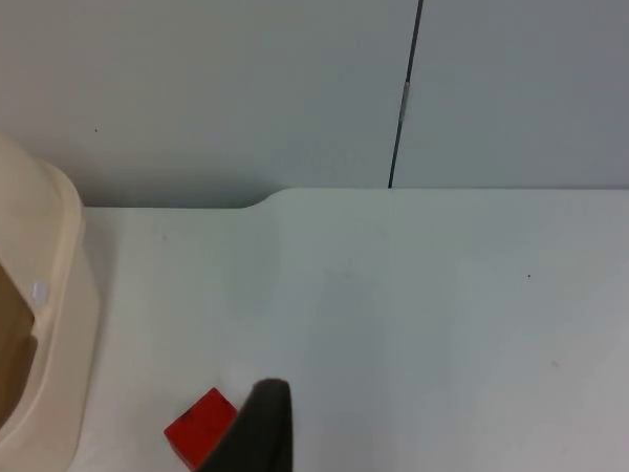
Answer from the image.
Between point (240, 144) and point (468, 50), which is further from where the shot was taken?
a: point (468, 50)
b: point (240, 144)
b
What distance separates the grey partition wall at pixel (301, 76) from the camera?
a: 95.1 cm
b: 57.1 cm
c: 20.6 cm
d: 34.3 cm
b
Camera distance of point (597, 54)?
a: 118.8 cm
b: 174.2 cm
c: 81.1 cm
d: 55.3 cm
d
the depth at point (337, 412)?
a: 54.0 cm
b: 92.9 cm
a
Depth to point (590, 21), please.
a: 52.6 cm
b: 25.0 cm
a
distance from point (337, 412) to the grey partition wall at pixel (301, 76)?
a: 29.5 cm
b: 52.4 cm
a
